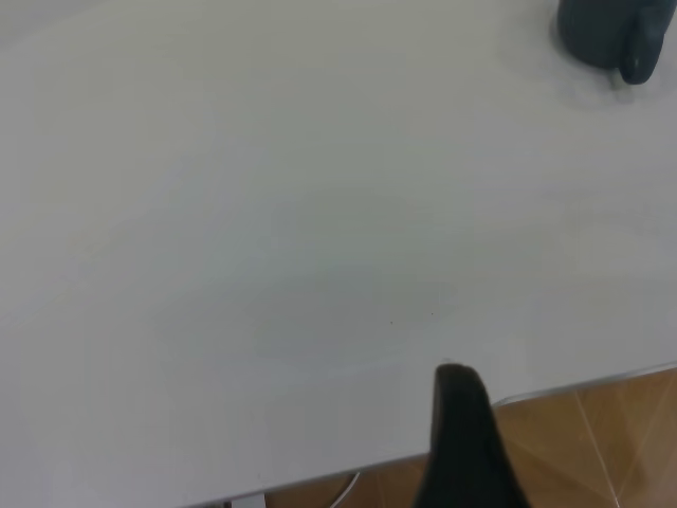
the spot at pixel (234, 354) range from camera (cm) = 45.4
the spot at pixel (637, 452) distance to camera (cm) = 123.1
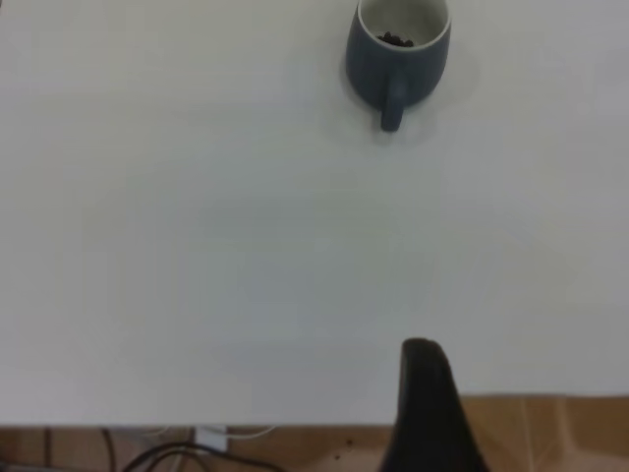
the spot at pixel (411, 283) range from camera (cm) = 48.6
the spot at pixel (192, 323) distance to camera (cm) = 47.3
